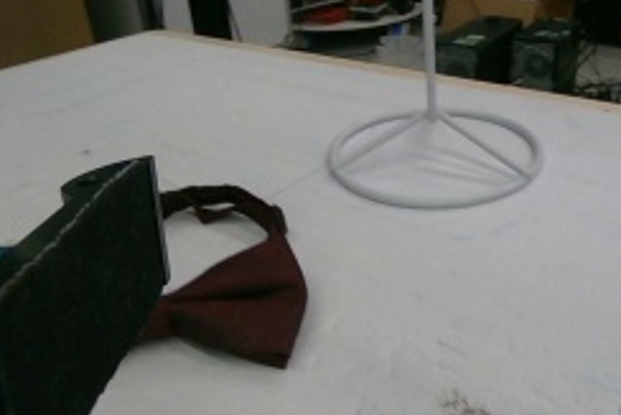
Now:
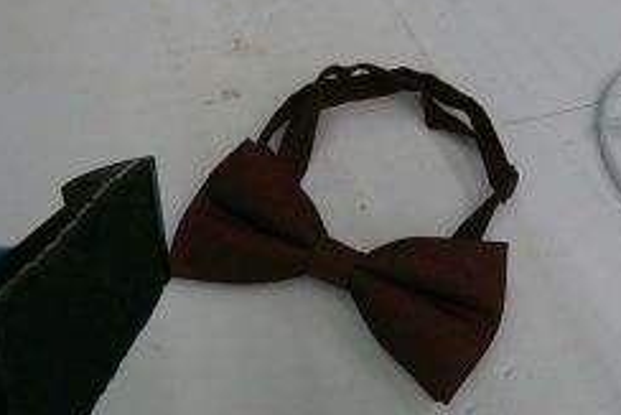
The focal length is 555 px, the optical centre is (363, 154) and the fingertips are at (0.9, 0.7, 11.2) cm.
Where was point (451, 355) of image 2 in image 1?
[277, 322]
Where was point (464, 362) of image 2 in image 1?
[289, 322]
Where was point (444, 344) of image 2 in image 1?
[267, 319]
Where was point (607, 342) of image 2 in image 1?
[399, 274]
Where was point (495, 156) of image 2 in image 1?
[258, 208]
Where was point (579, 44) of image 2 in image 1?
[298, 141]
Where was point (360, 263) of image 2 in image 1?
[174, 300]
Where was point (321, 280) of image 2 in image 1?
[150, 342]
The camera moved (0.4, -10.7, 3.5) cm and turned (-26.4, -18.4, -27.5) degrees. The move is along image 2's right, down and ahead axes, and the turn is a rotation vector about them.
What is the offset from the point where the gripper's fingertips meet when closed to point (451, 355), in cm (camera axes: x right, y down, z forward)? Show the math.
Match in image 1: (277, 322)
Lens distortion: small
With the camera's turn undone = (277, 322) rotated by (26.4, 18.4, 27.5) degrees = (448, 53)
Shift in y = 53 - 355 = -302 px
Pixels from centre = 53 - 154 = -101 px
Depth = (focal length * move down - pixels from centre * move ahead) / shift = (555 * (-10.7) - (-101) * 3.5) / (-302) = (-5938.5 - (-353.5)) / (-302) = -5585 / (-302) = 18.5 cm
Right of the camera = (x - centre x) * depth / focal length = (451 - 363) * 18.5 / 555 = 2.9 cm
Down from the camera = (y - centre y) * depth / focal length = (355 - 154) * 18.5 / 555 = 6.7 cm
Offset = (right, down, depth) - fingertips = (2.9, 6.7, 18.5) - (0.9, 0.7, 11.2) = (2.0, 6.0, 7.3) cm
Between the fingers? no
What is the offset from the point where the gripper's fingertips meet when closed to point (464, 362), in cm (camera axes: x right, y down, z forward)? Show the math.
Match in image 1: (289, 322)
Lens distortion: small
With the camera's turn undone = (289, 322) rotated by (26.4, 18.4, 27.5) degrees = (458, 59)
Shift in y = 59 - 362 = -303 px
Pixels from centre = 59 - 154 = -95 px
Depth = (focal length * move down - pixels from centre * move ahead) / shift = (555 * (-10.7) - (-95) * 3.5) / (-303) = (-5938.5 - (-332.5)) / (-303) = -5606 / (-303) = 18.5 cm
Right of the camera = (x - centre x) * depth / focal length = (464 - 363) * 18.5 / 555 = 3.4 cm
Down from the camera = (y - centre y) * depth / focal length = (362 - 154) * 18.5 / 555 = 6.9 cm
Offset = (right, down, depth) - fingertips = (3.4, 6.9, 18.5) - (0.9, 0.7, 11.2) = (2.5, 6.2, 7.3) cm
Between the fingers? no
